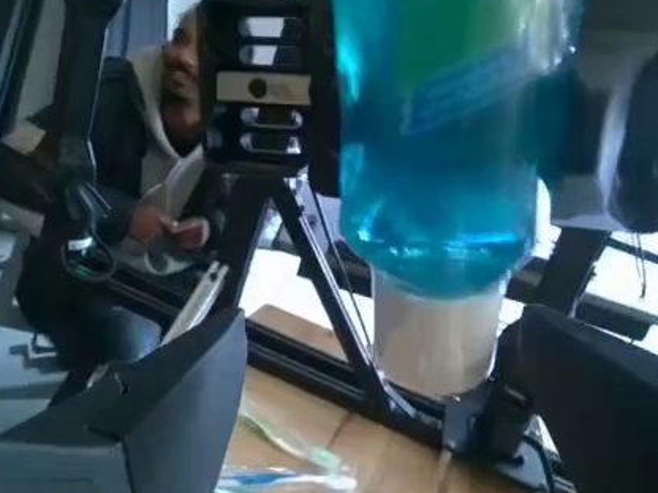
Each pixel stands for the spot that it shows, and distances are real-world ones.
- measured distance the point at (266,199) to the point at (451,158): 0.53 m
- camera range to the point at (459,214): 0.07 m
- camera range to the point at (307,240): 0.59 m
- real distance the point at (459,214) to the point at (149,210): 0.67 m
